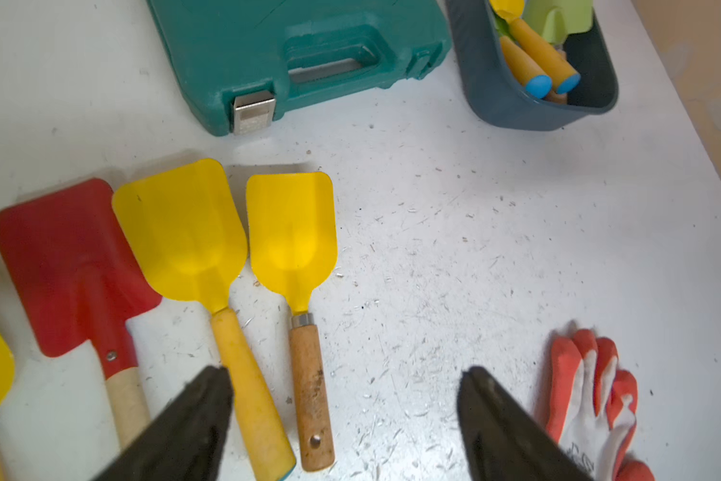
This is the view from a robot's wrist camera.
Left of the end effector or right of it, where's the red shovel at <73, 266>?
left
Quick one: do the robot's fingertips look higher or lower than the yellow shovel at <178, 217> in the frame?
lower
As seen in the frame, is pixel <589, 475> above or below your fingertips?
below
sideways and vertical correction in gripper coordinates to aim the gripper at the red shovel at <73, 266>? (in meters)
left by 0.18; down by 0.04
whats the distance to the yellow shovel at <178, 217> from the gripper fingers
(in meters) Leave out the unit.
0.18
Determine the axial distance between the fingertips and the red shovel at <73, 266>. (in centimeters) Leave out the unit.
10
